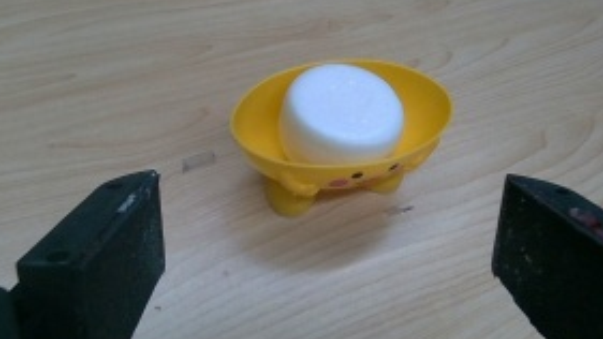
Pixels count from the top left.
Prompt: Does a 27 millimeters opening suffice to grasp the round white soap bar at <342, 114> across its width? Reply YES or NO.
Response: NO

